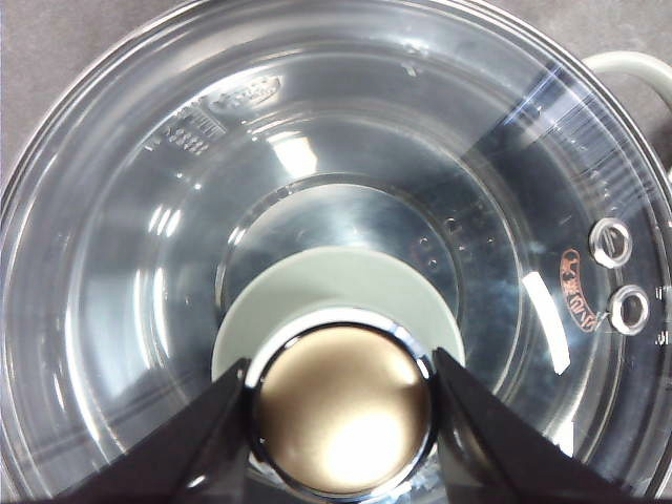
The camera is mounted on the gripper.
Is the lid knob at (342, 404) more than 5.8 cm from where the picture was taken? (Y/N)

Y

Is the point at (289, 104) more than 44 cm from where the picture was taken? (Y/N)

N

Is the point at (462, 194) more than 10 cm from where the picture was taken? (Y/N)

Y

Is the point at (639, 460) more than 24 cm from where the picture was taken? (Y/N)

N

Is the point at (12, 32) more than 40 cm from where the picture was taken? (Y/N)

N

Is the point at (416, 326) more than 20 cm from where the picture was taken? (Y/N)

N

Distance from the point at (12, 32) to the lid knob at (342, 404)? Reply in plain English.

The distance from the lid knob at (342, 404) to the point at (12, 32) is 33.2 cm.

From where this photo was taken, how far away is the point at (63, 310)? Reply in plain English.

The range from the camera to the point at (63, 310) is 17.7 cm.

